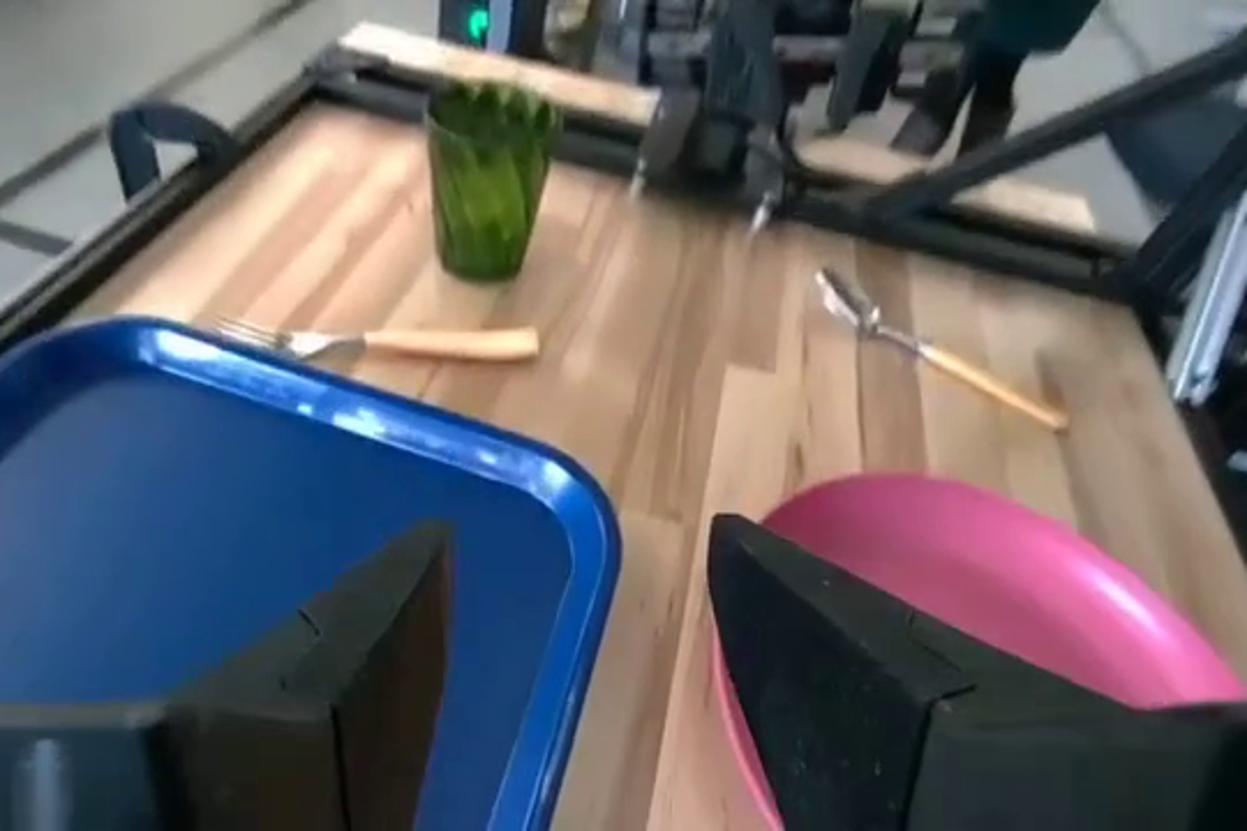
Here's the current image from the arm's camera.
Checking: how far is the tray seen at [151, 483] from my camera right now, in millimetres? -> 391
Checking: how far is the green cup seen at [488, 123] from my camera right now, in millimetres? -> 504
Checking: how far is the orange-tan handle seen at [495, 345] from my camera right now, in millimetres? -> 479
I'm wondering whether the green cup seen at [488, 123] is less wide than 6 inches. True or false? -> True.
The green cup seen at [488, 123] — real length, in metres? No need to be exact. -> 0.13
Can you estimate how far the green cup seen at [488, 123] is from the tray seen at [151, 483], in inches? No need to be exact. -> 12
